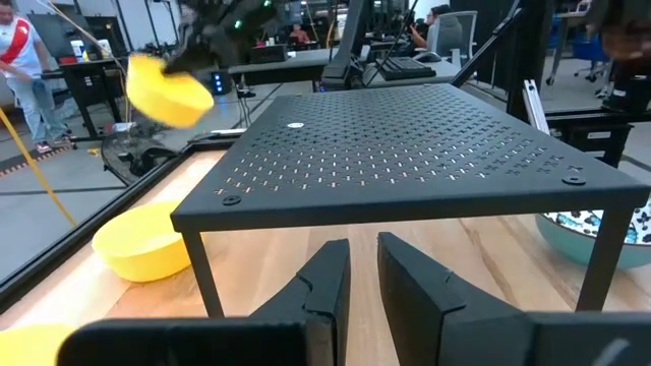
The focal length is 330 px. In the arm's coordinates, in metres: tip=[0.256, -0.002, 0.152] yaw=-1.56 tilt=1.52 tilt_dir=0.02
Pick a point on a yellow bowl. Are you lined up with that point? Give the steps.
Yellow bowl: pixel (136, 238)
Spot straight below the gripper: (360, 280)
Offset right in the image ≈ -0.266 m
Offset up in the image ≈ 0.262 m
Image right, in the arm's axes = (cos(yaw), sin(yaw)) = (cos(-1.56), sin(-1.56)) = (0.011, -1.000)
Image up, in the arm's axes = (-sin(yaw), cos(yaw)) = (1.000, 0.011)
Move = offset right · image right + offset up · image up = -0.266 · (0.011, -1.000) + 0.262 · (1.000, 0.011) = (0.259, 0.269) m
Goal = tip + move = (0.256, -0.002) + (0.259, 0.269) = (0.515, 0.267) m
Distance to move = √(0.259² + 0.269²) = 0.373 m
Lined up (within 0.02 m)? 0.373 ≥ 0.02, so no
